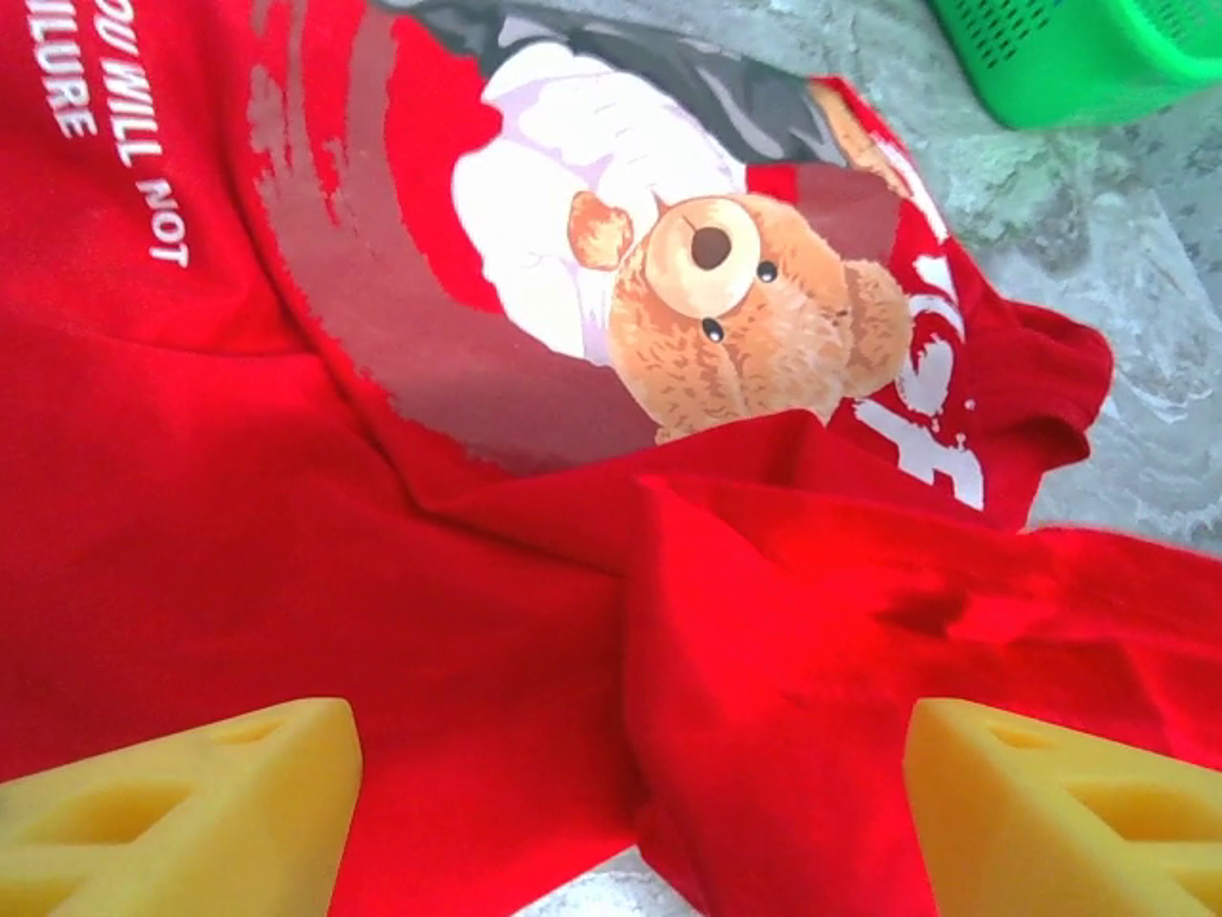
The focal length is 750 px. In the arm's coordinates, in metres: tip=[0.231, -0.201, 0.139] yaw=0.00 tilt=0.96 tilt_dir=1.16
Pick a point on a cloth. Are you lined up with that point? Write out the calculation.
Cloth: at (316, 453)
Where the gripper would land if lowered straight down: (415, 759)
Gap right in the picture ~ -0.033 m
Gap up in the picture ~ 0.071 m
Picture right, in the arm's axes = (cos(yaw), sin(yaw)) = (cos(0.00), sin(0.00)) = (1.000, 0.000)
Picture up, in the arm's axes = (-sin(yaw), cos(yaw)) = (0.000, 1.000)
Move = gap right * picture right + gap up * picture up = -0.033 * (1.000, 0.000) + 0.071 * (0.000, 1.000) = (-0.033, 0.071) m
Target = tip + move = (0.231, -0.201) + (-0.033, 0.071) = (0.198, -0.130) m
Length of the move = sqrt((-0.033)**2 + 0.071**2) = 0.078 m
Lined up (within 0.02 m)? 0.078 >= 0.02, so no
